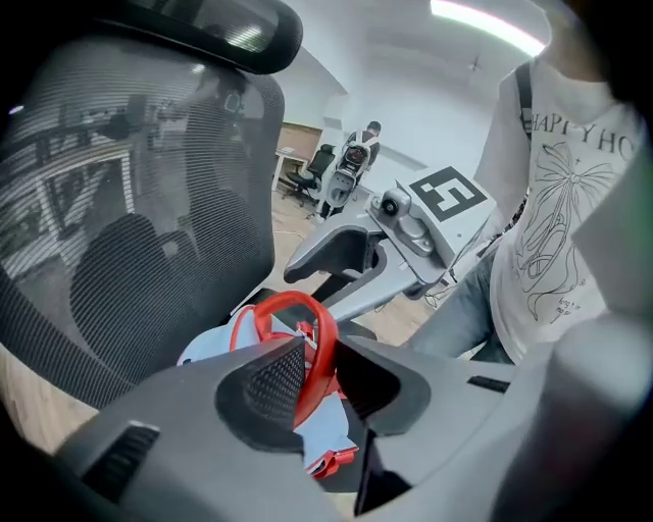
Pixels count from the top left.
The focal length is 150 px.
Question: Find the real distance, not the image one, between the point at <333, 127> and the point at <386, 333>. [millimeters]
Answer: ~3296 millimeters

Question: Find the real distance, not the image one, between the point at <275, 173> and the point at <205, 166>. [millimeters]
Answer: ~2951 millimeters

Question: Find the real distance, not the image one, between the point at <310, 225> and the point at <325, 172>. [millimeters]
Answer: ~1058 millimeters

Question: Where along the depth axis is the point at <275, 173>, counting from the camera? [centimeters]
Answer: ~258.9 centimeters

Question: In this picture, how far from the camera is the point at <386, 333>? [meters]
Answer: ~1.429 meters

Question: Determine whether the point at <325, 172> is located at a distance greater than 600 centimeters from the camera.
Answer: No

